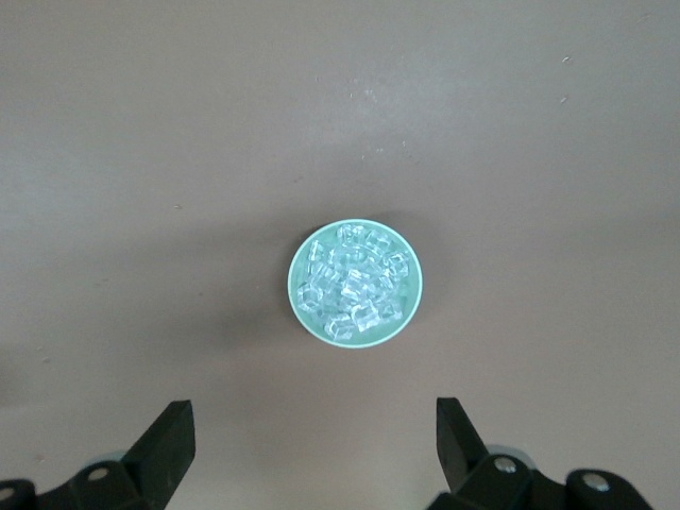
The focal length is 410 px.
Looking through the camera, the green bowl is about 427 mm away.
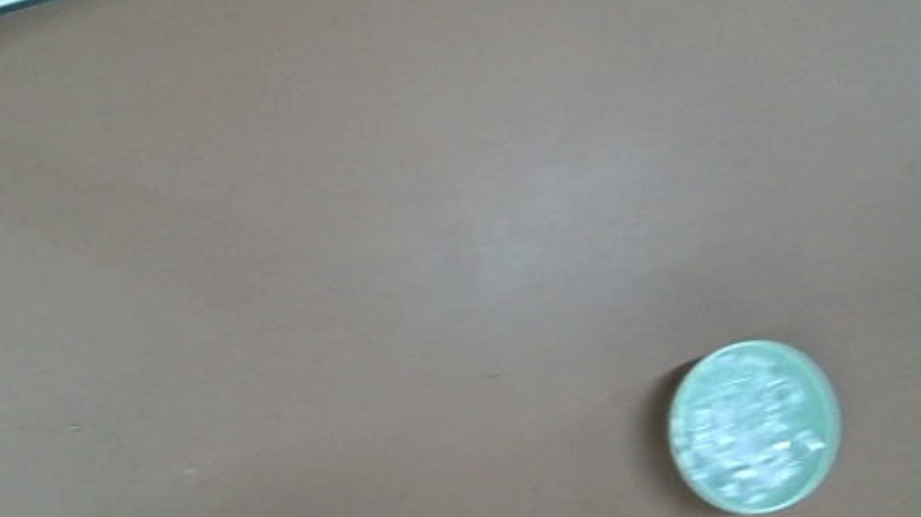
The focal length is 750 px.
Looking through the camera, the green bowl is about 597 mm away.
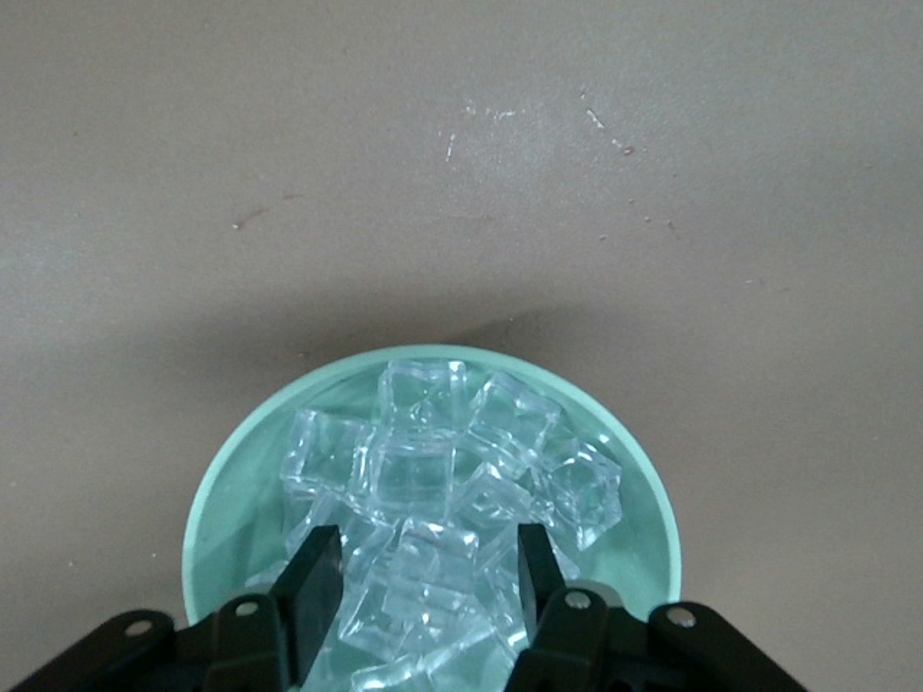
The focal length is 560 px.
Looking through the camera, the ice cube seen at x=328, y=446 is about 173 mm away.
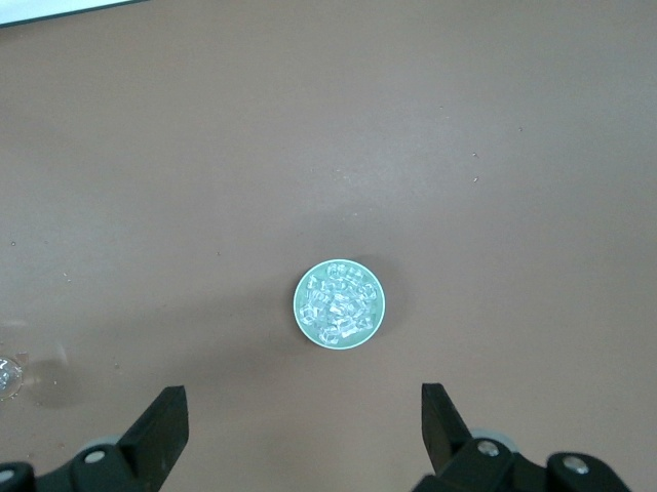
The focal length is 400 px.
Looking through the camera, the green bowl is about 587 mm away.
